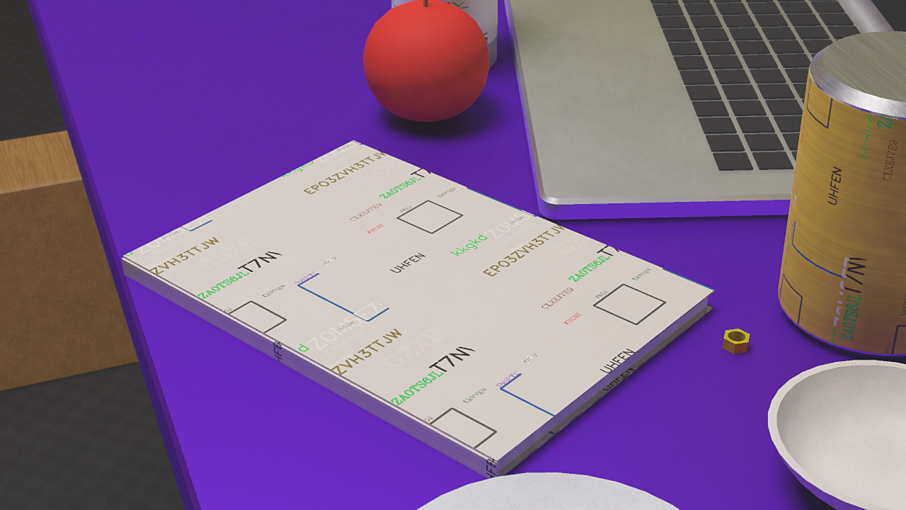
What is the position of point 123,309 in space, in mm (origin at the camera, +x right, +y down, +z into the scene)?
(-148, 24, 624)

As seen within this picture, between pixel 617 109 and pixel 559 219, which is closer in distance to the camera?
pixel 559 219

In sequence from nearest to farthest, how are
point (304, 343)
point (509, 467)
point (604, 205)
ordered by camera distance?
1. point (509, 467)
2. point (304, 343)
3. point (604, 205)

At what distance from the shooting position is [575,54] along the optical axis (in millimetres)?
769

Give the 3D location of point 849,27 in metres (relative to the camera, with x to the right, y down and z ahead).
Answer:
(0.227, -0.130, 0.796)

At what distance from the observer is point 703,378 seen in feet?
1.763

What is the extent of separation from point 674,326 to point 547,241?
0.075 metres

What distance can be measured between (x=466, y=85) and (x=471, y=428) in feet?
0.819

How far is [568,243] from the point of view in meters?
0.605

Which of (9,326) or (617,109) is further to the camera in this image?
(9,326)

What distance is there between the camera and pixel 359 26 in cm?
83.6

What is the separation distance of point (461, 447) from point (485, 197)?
17.6 centimetres

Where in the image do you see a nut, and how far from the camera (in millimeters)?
[736, 341], 558 millimeters

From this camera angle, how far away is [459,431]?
49.6 cm

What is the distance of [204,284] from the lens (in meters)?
0.579

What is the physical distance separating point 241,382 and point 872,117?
0.834ft

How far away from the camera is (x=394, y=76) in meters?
0.693

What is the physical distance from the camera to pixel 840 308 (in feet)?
1.767
